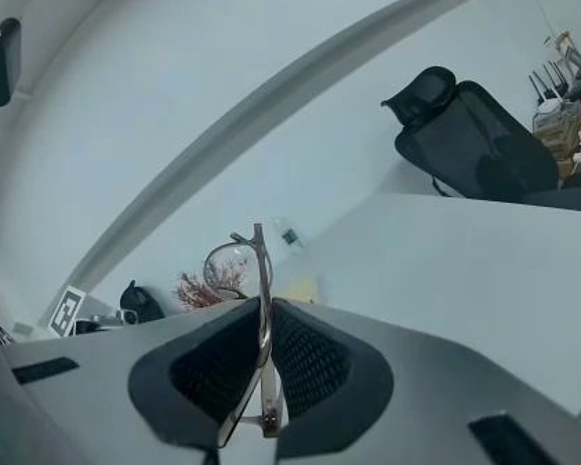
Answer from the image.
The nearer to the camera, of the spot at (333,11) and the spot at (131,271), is the spot at (333,11).
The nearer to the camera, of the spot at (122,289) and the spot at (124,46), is the spot at (124,46).
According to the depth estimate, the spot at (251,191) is 1003 mm from the camera.
